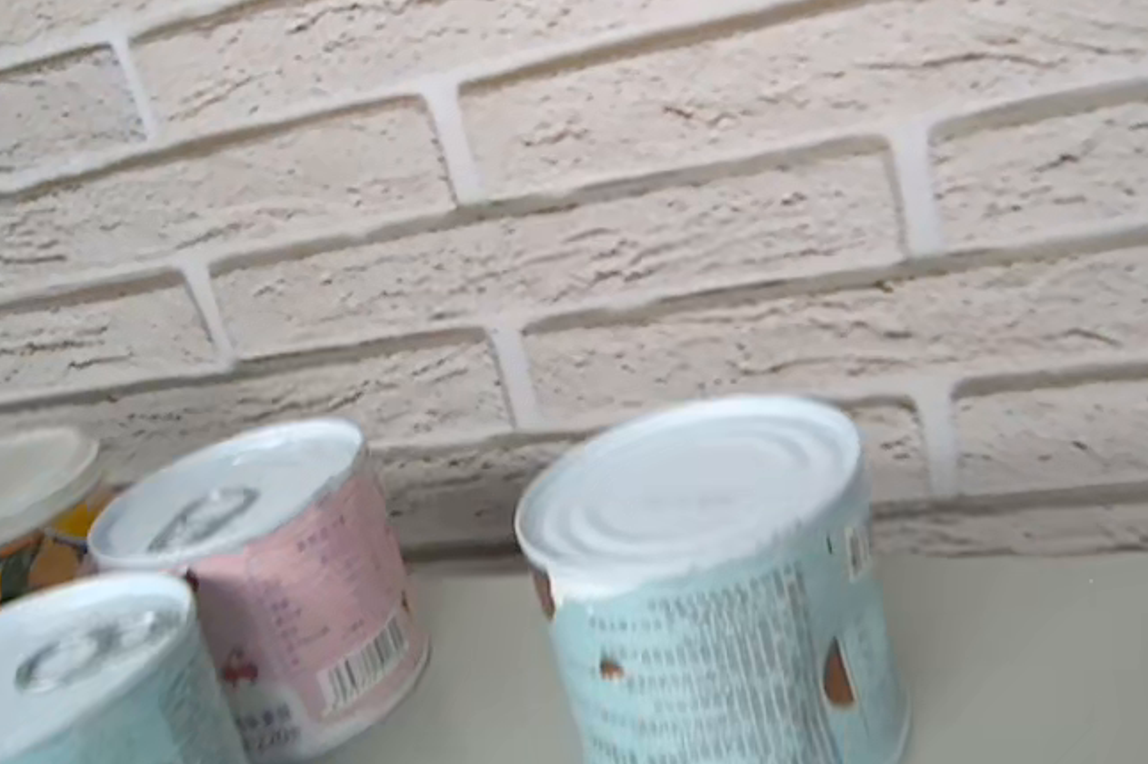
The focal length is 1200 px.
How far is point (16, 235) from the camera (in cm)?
55.4
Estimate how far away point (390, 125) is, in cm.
47.9
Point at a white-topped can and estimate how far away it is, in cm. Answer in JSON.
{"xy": [704, 519], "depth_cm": 24.2}
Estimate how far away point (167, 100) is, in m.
0.503
